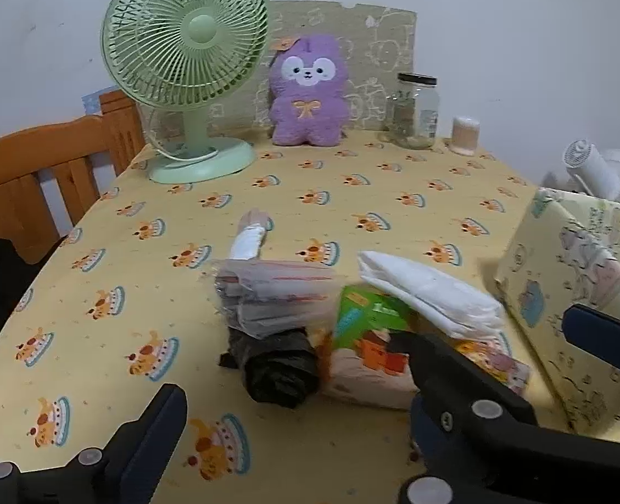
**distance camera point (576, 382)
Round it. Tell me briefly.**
It's 15 centimeters away.

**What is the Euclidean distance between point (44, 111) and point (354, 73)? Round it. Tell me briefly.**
I get 67 centimeters.

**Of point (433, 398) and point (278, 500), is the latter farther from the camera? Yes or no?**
Yes.

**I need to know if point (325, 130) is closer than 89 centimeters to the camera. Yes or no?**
Yes.

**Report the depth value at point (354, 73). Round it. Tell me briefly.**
I'd say 61 centimeters.

